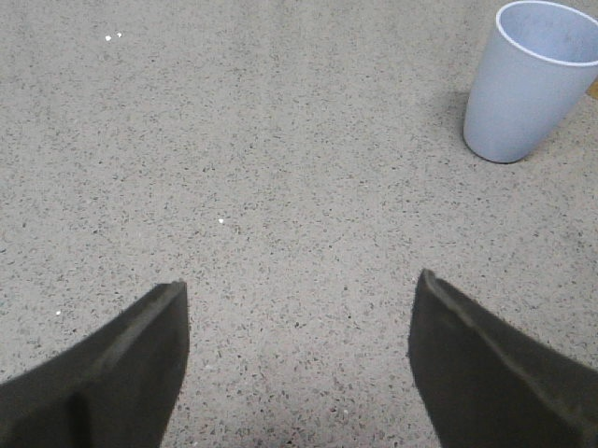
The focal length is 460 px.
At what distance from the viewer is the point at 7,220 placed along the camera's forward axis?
31.8 cm

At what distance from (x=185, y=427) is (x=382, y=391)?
0.359ft

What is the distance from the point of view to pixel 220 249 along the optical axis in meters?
0.313

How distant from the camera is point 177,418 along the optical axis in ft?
0.807

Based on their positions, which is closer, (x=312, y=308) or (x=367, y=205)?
(x=312, y=308)

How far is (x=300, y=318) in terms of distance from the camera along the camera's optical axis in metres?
0.286

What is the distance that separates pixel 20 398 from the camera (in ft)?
0.210

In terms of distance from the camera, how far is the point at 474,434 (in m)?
0.084

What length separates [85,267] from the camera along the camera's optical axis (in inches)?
11.76

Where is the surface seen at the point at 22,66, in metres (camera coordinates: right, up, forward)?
(-0.252, 0.124, 0.421)

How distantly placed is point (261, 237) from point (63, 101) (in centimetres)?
22.1

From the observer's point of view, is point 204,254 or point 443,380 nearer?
point 443,380

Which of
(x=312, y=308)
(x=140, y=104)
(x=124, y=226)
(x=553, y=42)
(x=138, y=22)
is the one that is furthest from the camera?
(x=138, y=22)

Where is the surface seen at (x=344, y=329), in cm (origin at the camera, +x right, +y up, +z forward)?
(2.7, -7.8, 28.3)

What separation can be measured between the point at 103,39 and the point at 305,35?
7.89 inches

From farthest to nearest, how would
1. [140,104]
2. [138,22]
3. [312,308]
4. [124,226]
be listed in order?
1. [138,22]
2. [140,104]
3. [124,226]
4. [312,308]

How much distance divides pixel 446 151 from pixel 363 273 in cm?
14.3

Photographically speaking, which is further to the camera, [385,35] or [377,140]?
[385,35]

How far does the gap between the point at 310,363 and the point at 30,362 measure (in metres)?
0.158

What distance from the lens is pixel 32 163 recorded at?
1.149 feet

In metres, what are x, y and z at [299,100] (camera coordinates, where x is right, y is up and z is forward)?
(0.000, 0.093, 0.415)

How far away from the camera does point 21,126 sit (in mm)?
374

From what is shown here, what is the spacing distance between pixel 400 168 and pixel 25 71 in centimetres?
34.4
